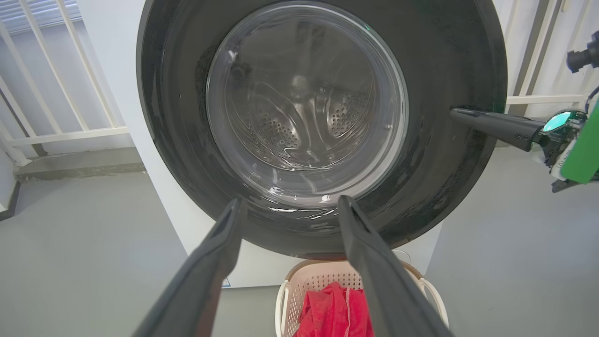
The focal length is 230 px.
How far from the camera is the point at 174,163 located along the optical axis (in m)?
0.360

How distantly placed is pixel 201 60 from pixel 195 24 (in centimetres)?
4.6

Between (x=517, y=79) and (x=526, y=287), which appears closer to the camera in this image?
(x=526, y=287)

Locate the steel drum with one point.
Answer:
[280, 133]

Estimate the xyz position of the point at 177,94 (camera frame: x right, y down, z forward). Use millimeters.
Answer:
(-174, -98, 327)

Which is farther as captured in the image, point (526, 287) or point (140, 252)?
point (140, 252)

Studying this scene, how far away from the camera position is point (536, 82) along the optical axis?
1092 millimetres

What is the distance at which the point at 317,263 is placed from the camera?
491 millimetres

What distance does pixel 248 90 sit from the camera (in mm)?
371

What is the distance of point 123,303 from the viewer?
582mm

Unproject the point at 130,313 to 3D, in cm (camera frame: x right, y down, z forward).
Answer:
(-42.0, 37.7, 55.6)

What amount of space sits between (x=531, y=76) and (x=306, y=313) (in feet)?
4.984

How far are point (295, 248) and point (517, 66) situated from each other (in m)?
1.458

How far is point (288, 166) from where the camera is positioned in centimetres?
43.3

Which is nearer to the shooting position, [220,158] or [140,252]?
[220,158]

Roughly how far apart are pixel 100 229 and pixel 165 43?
884mm

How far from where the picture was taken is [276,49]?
0.334 m

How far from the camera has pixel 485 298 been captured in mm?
514
